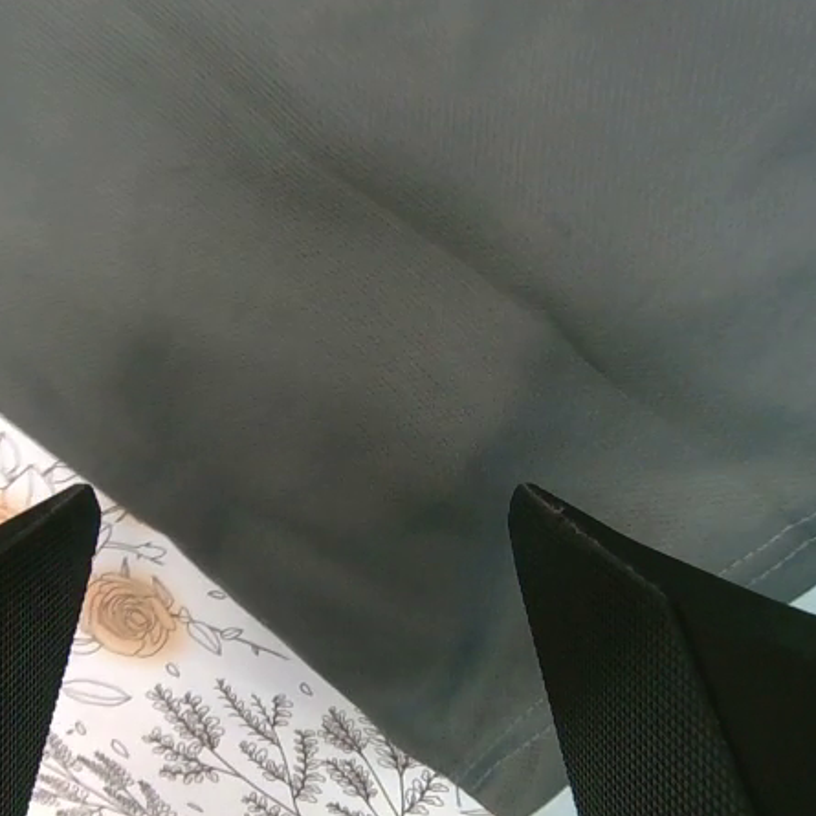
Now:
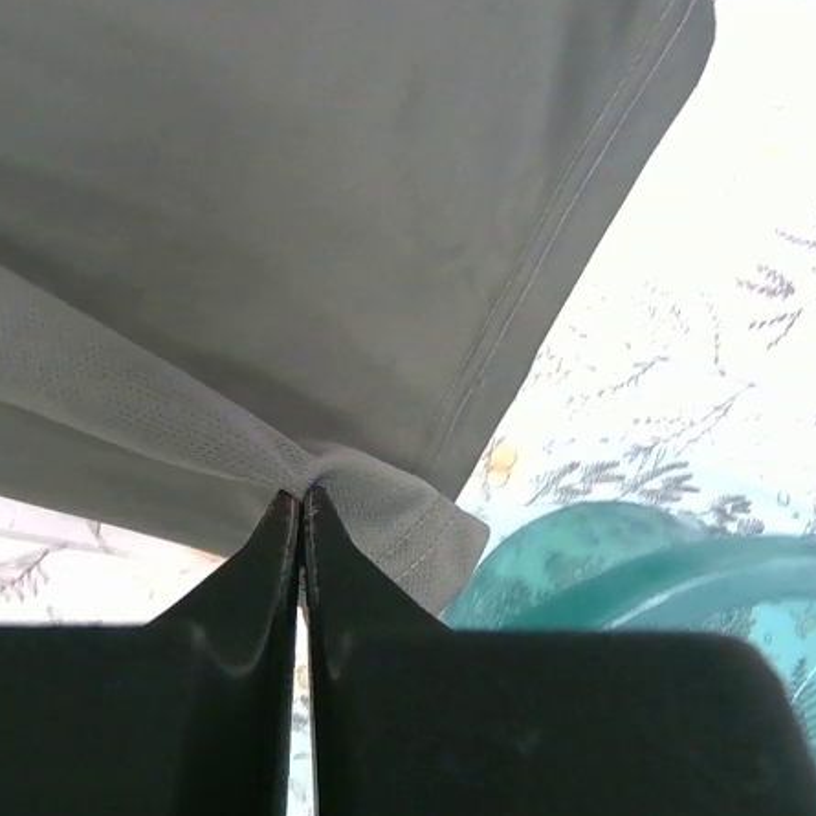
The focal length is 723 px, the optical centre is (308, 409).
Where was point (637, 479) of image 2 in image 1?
out of view
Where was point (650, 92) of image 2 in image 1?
out of view
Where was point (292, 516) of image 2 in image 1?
on the gripper
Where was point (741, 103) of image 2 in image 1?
out of view
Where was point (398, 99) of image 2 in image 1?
out of view
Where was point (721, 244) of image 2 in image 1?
out of view
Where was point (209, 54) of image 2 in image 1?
out of view
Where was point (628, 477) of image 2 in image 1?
out of view
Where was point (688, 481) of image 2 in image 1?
out of view
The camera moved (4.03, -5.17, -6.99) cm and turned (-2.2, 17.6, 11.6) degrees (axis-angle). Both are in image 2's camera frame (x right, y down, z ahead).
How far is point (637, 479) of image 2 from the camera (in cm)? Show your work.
Same point in image 1: out of view, so can't triangulate
Depth by eye ~ 25.9 cm
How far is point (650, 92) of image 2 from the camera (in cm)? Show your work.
Same point in image 1: out of view, so can't triangulate
Depth by eye ~ 20.7 cm
